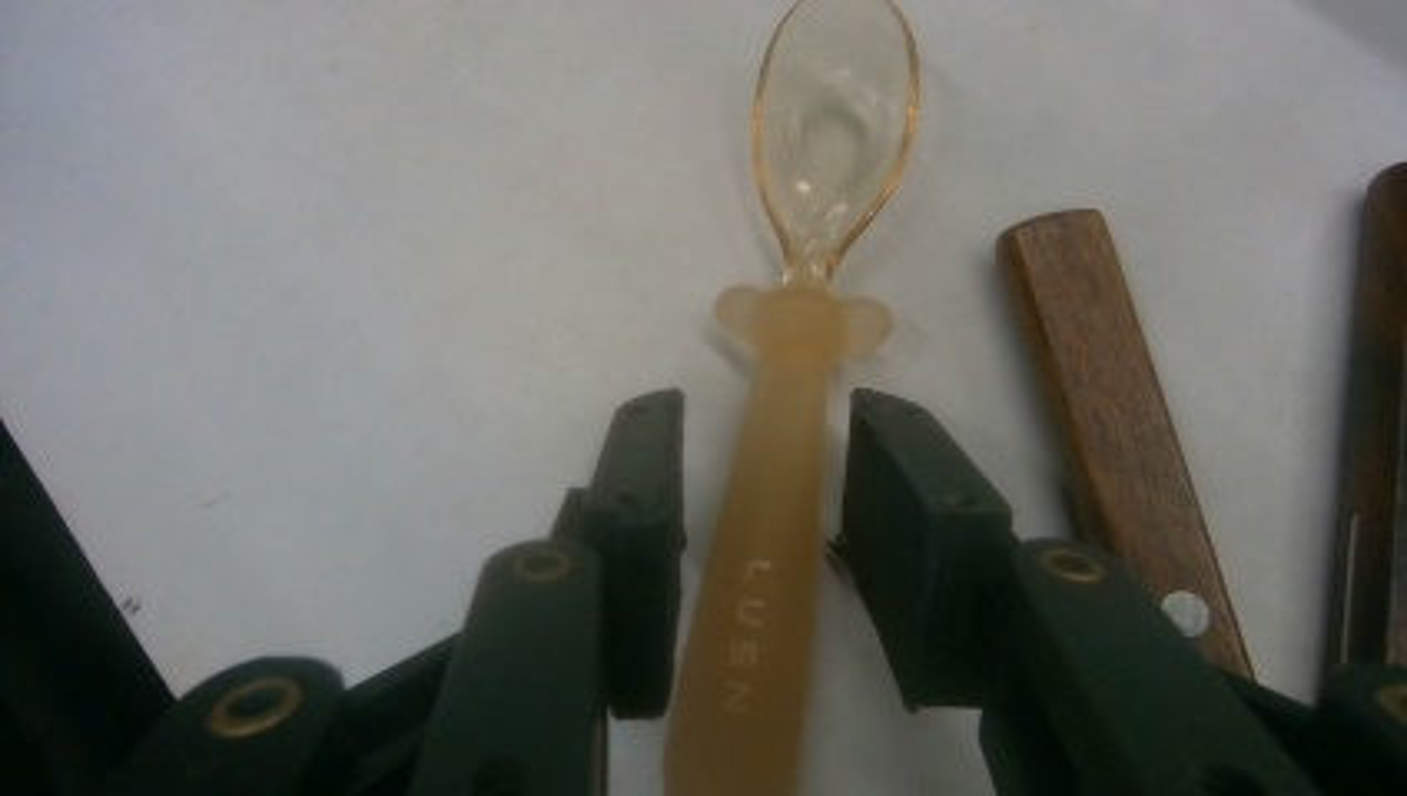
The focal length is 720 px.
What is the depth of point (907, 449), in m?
0.08
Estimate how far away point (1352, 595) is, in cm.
9.9
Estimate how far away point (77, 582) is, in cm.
12.0
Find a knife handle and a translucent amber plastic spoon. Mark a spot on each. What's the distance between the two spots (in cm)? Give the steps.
Knife handle: at (1136, 499), depth: about 10.1 cm
Translucent amber plastic spoon: at (837, 84), depth: about 13.3 cm
Difference in the image plane: about 8.1 cm
Depth difference = 13.3 - 10.1 = 3.2 cm
Distance = sqrt(difference in the image plane^2 + depth difference^2) = sqrt(8.1^2 + 3.2^2) = 8.7 cm
